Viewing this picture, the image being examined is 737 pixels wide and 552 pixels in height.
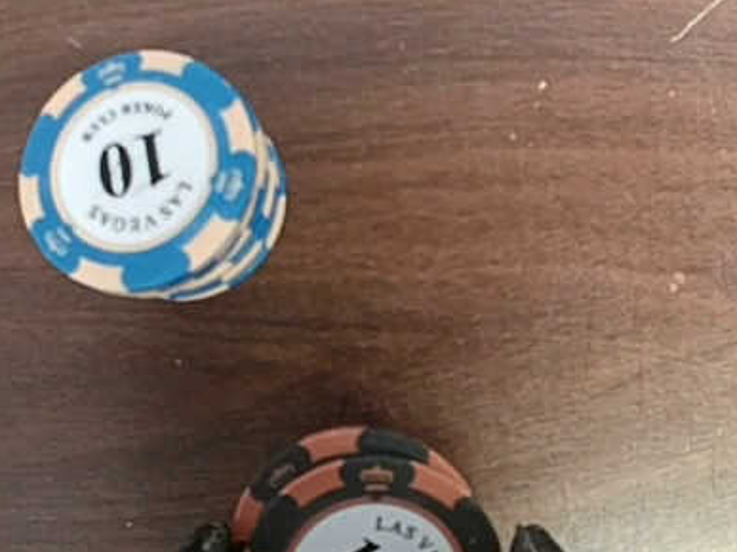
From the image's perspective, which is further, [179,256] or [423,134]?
[423,134]

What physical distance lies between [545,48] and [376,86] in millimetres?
39

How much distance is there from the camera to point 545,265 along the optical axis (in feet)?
0.400

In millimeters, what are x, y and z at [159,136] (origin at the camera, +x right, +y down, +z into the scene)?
(-33, -21, 95)

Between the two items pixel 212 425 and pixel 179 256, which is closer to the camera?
pixel 179 256

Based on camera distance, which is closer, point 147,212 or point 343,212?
point 147,212

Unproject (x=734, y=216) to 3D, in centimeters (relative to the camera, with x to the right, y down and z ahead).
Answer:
(8.0, -1.2, 12.5)

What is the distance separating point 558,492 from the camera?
4.55 inches

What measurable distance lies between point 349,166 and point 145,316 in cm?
4.9

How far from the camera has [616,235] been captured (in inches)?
4.86

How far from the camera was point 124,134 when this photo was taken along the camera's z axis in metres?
0.094

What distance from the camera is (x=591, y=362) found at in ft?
0.392

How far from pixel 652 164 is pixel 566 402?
0.175 feet

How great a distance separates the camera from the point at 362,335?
4.68 inches

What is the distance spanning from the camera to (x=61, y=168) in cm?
9.3

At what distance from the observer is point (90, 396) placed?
11.5 centimetres

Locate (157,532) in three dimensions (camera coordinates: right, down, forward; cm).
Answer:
(-4.0, 4.9, 11.2)

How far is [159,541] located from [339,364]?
1.95 inches

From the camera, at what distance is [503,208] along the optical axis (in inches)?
4.86

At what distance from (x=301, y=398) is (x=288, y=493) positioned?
0.027 m

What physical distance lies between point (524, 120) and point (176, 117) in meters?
0.070
